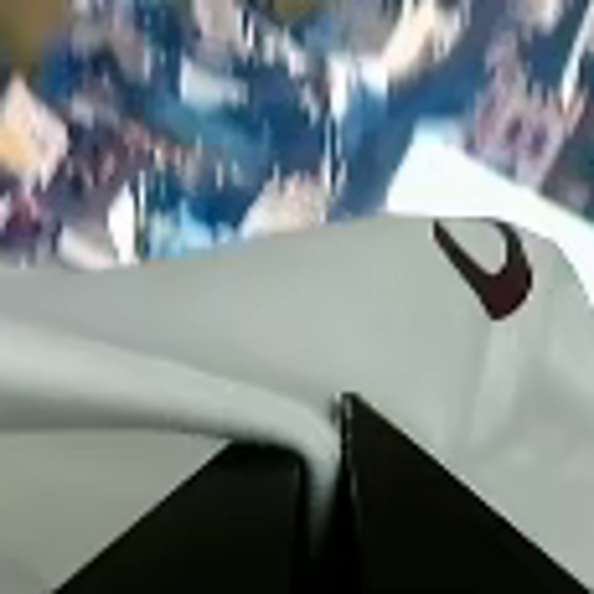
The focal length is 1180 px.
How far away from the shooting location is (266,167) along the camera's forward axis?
0.65 meters

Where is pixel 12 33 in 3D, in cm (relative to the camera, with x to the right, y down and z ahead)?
(-15.4, -14.3, 64.5)

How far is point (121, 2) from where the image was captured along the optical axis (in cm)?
66.9

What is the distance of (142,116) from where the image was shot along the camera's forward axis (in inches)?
25.90

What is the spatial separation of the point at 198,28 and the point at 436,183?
0.530 ft

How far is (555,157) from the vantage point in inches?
25.89

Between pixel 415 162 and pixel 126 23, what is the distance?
0.593ft

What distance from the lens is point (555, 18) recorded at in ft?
2.25

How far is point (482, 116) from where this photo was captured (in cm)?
66.4

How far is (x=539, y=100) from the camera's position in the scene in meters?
0.67

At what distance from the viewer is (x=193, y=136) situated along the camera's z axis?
656mm

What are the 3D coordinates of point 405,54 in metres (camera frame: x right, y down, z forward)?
(0.062, -0.139, 0.675)

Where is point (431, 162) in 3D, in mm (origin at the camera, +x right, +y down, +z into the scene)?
(75, -75, 655)

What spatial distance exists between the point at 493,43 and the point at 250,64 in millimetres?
140

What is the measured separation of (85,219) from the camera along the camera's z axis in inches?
25.24

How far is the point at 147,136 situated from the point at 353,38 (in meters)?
0.13

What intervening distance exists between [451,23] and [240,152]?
14.6 cm

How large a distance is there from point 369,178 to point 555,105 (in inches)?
4.55
